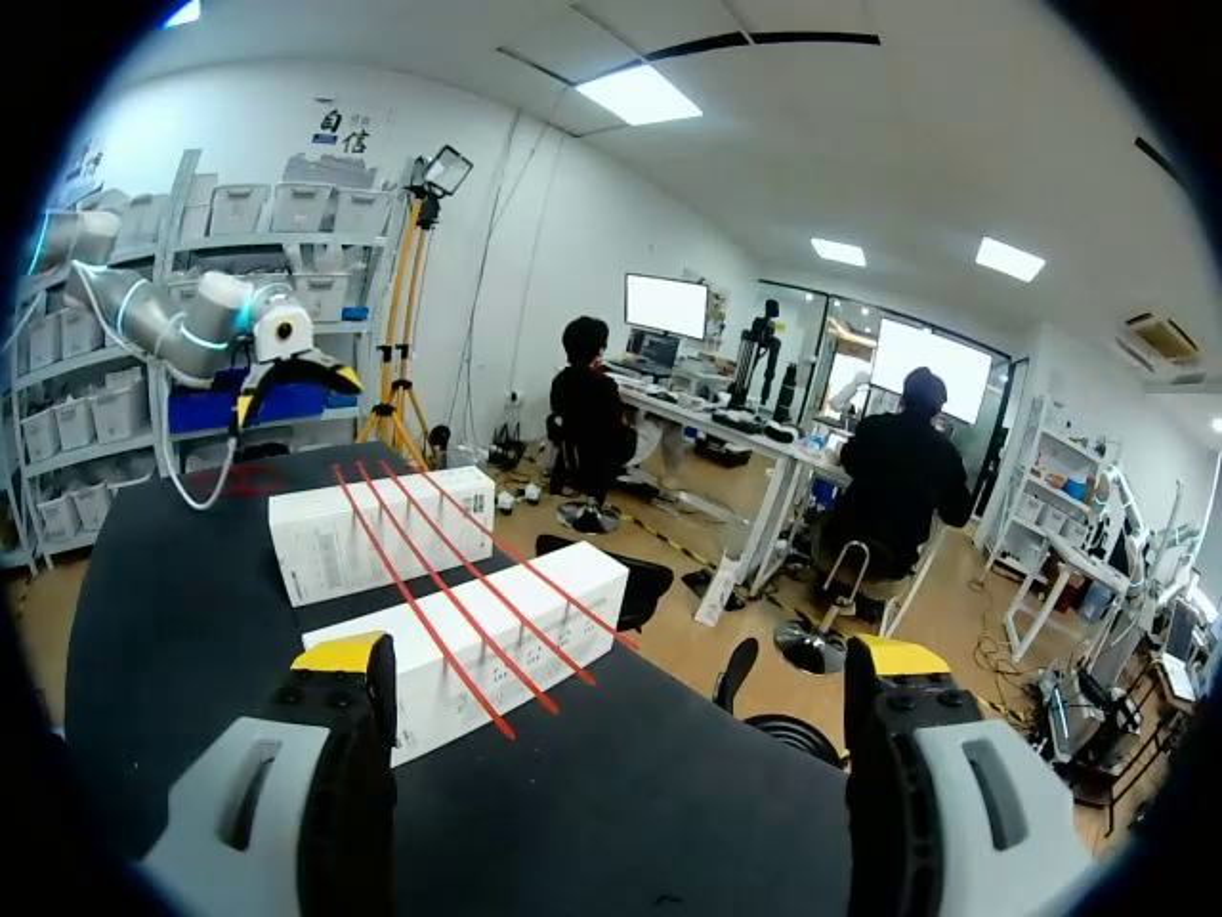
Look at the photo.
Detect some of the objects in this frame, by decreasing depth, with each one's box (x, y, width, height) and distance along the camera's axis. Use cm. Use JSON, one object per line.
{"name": "computer monitor", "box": [624, 273, 86, 67], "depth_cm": 238.0}
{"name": "black office chair", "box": [546, 415, 73, 120], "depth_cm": 197.0}
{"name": "white storage bin", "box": [294, 273, 55, 48], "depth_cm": 129.7}
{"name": "white storage bin", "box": [334, 189, 57, 46], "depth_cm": 128.0}
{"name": "black office chair", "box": [535, 533, 139, 99], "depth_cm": 85.8}
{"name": "black office chair", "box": [712, 638, 130, 130], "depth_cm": 83.5}
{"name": "white box", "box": [267, 466, 228, 142], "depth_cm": 33.1}
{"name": "white box", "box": [304, 543, 324, 223], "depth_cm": 22.8}

